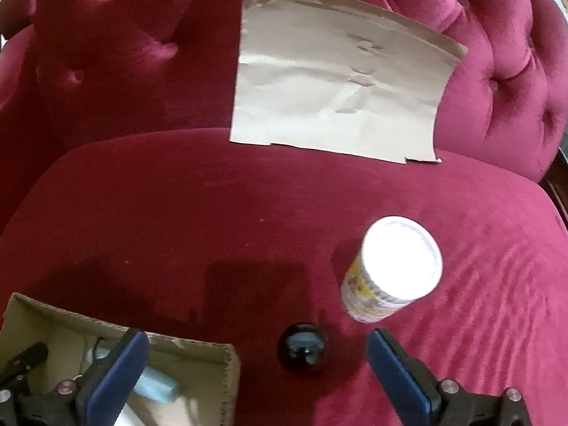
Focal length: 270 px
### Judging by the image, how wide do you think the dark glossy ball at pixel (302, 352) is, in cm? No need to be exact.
3 cm.

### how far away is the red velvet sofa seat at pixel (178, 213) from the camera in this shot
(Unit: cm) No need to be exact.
28 cm.

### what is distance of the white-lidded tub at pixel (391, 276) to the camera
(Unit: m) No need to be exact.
0.16 m.

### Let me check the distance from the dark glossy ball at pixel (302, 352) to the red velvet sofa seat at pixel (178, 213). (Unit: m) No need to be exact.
0.20 m.

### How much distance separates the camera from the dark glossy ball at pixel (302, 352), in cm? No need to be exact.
17 cm.

